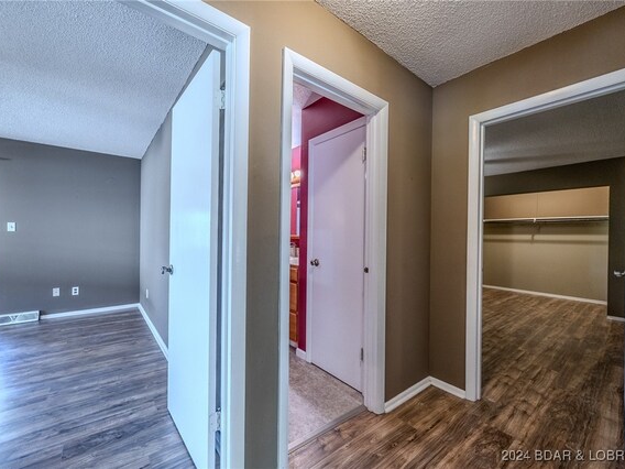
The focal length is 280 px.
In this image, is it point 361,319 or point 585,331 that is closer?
point 361,319

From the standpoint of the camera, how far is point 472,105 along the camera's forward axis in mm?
2008

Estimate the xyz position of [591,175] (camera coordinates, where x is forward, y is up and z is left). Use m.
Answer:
(4.64, 0.96, -4.55)

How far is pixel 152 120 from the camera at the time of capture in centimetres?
287

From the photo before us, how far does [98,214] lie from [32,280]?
114 cm

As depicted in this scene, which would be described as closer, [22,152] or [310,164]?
[310,164]

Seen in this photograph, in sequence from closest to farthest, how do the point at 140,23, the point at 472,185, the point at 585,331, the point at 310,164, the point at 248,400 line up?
the point at 248,400 < the point at 140,23 < the point at 472,185 < the point at 310,164 < the point at 585,331

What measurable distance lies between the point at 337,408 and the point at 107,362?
6.88 feet

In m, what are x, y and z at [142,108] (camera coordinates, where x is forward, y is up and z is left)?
(2.59, 1.19, 1.61)

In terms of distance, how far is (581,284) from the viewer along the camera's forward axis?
16.6 ft

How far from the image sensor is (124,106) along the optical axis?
100 inches

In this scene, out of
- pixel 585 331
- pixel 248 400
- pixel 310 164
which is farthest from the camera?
pixel 585 331

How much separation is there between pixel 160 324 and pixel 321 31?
9.61 ft

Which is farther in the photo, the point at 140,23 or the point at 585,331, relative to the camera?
the point at 585,331

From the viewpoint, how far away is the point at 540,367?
253 centimetres

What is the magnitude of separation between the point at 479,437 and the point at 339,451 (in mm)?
828

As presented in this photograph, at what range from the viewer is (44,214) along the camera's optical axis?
368 centimetres

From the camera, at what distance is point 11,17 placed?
1.47 m

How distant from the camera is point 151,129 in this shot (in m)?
3.12

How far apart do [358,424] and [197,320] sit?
46.8 inches

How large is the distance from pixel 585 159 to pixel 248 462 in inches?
239

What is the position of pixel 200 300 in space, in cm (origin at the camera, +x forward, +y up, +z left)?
(132, -31, 54)

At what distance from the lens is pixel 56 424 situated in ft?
5.49
